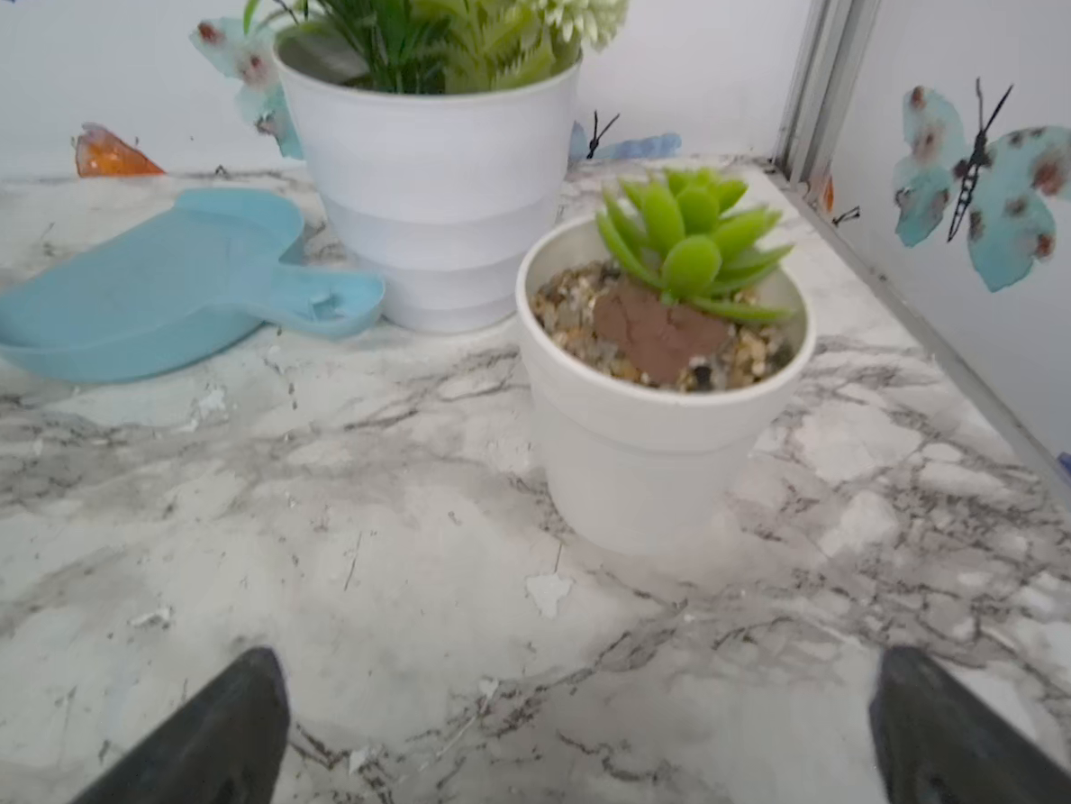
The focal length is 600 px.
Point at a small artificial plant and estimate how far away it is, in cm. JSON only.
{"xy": [688, 250], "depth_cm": 16.2}
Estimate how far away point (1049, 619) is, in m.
0.21
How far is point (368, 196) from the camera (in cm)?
24.2
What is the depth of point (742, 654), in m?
0.19
